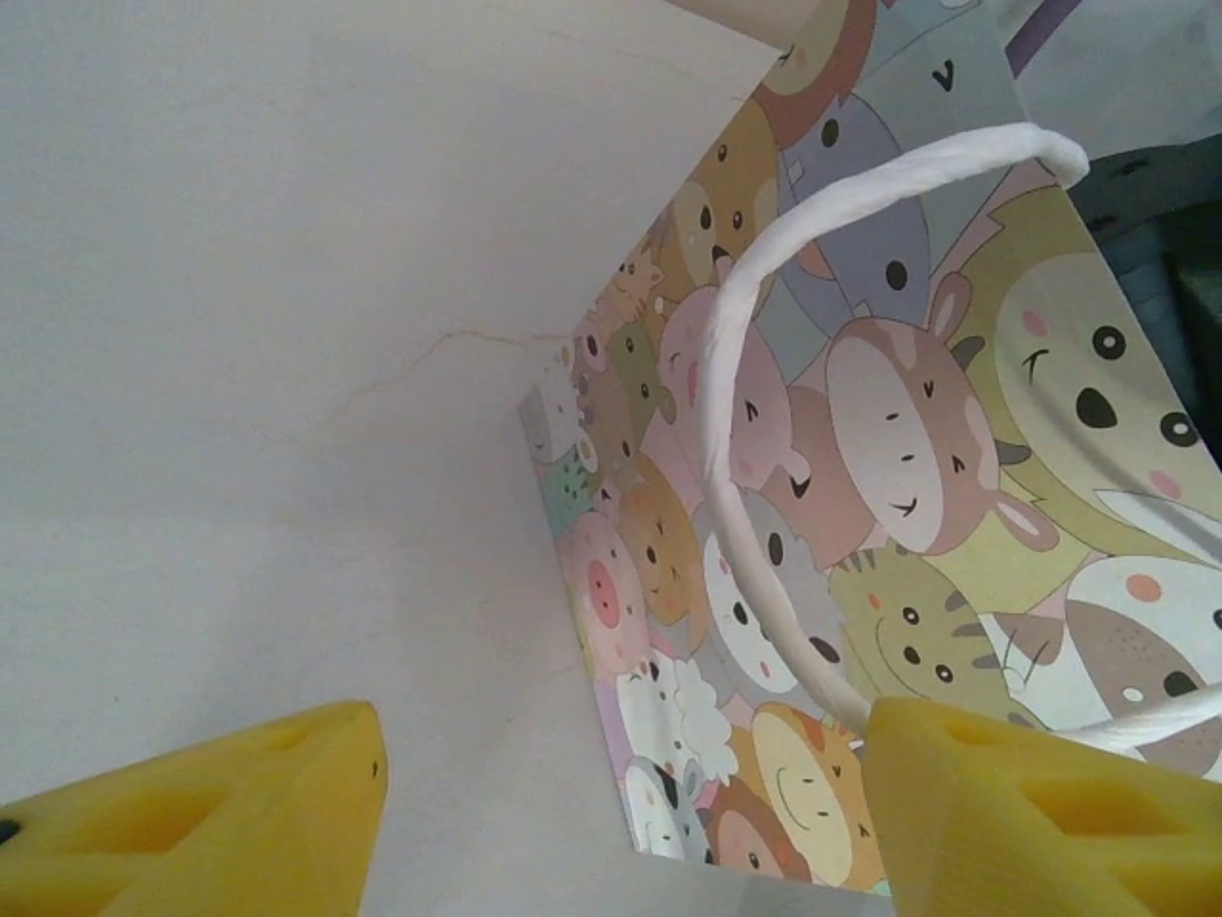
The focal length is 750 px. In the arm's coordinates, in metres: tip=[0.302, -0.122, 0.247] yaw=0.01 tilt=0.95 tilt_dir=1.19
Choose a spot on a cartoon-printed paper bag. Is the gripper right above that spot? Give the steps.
Cartoon-printed paper bag: pixel (978, 478)
Where the gripper would land: (343, 763)
Error right in the picture ≈ 0.090 m
Error up in the picture ≈ 0.052 m
Picture right, in the arm's axes = (cos(yaw), sin(yaw)) = (cos(0.01), sin(0.01)) = (1.000, 0.010)
Picture up, in the arm's axes = (-sin(yaw), cos(yaw)) = (-0.010, 1.000)
Move = error right * picture right + error up * picture up = 0.090 * (1.000, 0.010) + 0.052 * (-0.010, 1.000) = (0.089, 0.053) m
Target = tip + move = (0.302, -0.122) + (0.089, 0.053) = (0.391, -0.069) m
Length of the move = sqrt(0.089^2 + 0.053^2) = 0.104 m
Lined up (within 0.02 m)? 0.104 >= 0.02, so no
